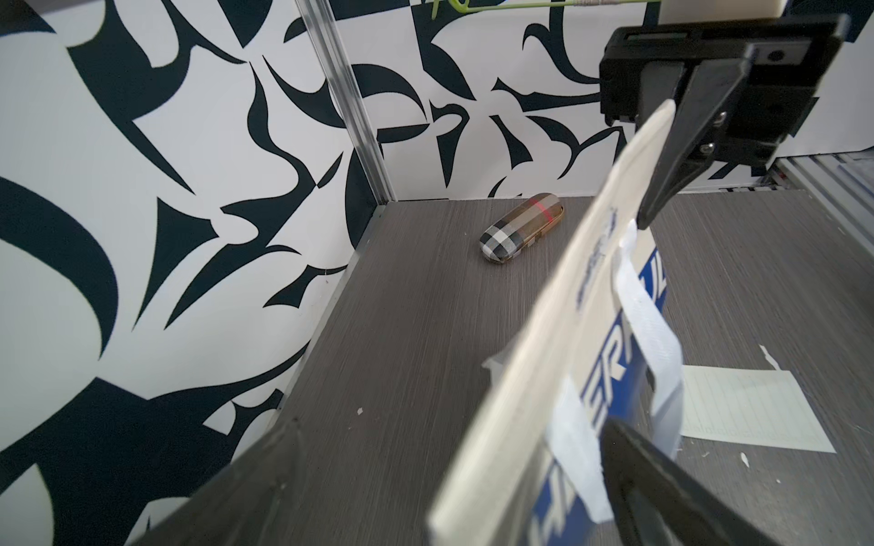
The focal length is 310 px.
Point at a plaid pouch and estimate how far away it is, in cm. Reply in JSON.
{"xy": [519, 226], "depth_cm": 47.9}
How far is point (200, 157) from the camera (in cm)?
31.9
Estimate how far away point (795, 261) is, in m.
0.402
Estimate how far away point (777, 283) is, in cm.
38.6
